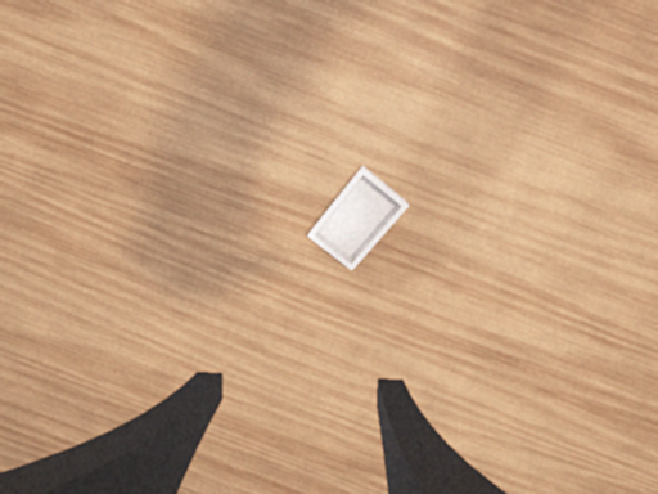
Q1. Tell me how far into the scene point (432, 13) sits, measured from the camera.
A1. 344 millimeters

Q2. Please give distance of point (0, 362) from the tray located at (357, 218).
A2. 548 millimeters

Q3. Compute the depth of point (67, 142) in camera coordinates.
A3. 418 millimeters

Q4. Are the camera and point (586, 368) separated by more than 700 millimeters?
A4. no

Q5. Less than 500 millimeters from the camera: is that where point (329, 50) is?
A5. yes

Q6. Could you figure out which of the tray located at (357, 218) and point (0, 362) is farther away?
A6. point (0, 362)

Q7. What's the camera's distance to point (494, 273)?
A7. 411 millimeters

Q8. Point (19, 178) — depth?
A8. 437 millimeters

